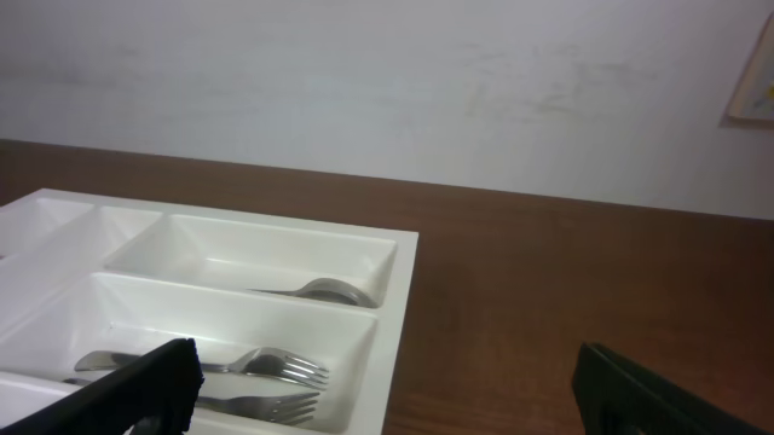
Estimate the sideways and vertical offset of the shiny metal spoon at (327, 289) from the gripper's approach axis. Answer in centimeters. 5.5cm left / 14.5cm down
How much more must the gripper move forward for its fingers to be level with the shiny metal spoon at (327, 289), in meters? 0.235m
